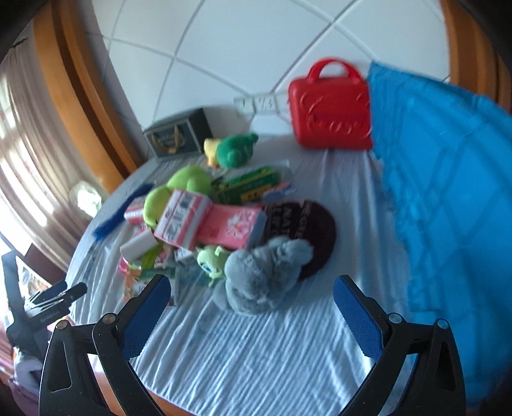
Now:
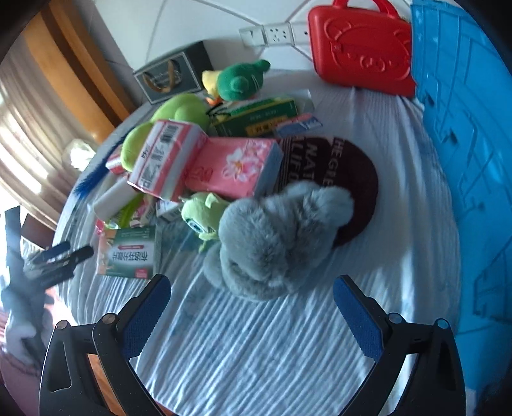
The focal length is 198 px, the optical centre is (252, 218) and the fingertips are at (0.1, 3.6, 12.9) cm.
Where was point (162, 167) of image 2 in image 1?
[182, 226]
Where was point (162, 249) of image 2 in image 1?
[180, 285]
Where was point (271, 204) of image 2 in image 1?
[257, 253]
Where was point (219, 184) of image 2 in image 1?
[223, 239]
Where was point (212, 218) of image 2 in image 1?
[219, 262]
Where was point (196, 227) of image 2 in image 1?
[208, 268]
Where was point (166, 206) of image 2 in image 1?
[183, 254]
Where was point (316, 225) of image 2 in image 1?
[285, 264]
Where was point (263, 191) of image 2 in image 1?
[253, 244]
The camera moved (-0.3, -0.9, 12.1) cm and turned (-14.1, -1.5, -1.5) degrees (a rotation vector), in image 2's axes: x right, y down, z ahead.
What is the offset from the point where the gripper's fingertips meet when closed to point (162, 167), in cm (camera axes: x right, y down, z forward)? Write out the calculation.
Match in image 1: (182, 226)
Lens distortion: too large to triangulate
Estimated depth ≈ 24.6 cm
Right of the camera ≈ -12.3 cm
Down from the camera ≈ -7.1 cm
From the fingertips = (right, down, depth) - fingertips = (-12.3, -7.1, 24.6) - (0.1, 3.6, 12.9) = (-12.4, -10.7, 11.7) cm
If I closed now, would that point be between the fingertips? no
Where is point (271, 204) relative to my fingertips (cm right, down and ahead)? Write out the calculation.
Match in image 1: (257, 253)
Lens distortion: small
With the camera's turn undone = (257, 253) rotated by (14.1, 1.5, 1.5) degrees = (262, 204)
Parallax in x = 262 - 271 = -9 px, too small to triangulate
Estimated depth ≈ 18.7 cm
Right of the camera = (x - centre x) × depth / focal length = (271 - 252) × 18.7 / 198 = 1.8 cm
Down from the camera = (y - centre y) × depth / focal length = (204 - 218) × 18.7 / 198 = -1.3 cm
From the fingertips = (right, down, depth) - fingertips = (1.8, -1.3, 18.7) - (0.1, 3.6, 12.9) = (1.7, -4.9, 5.8) cm
If I closed now, would that point be between the fingertips? no
